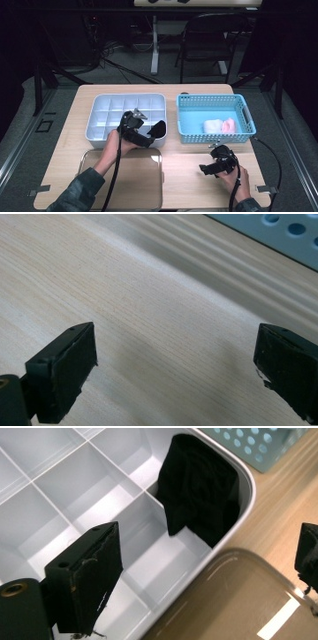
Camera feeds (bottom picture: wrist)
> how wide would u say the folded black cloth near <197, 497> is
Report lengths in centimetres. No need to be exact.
Approximately 7 centimetres.
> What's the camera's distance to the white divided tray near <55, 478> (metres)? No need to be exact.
Approximately 0.20 metres.
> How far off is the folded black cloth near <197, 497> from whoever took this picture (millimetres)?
Approximately 157 millimetres.
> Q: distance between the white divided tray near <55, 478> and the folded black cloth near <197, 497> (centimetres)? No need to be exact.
Approximately 14 centimetres.
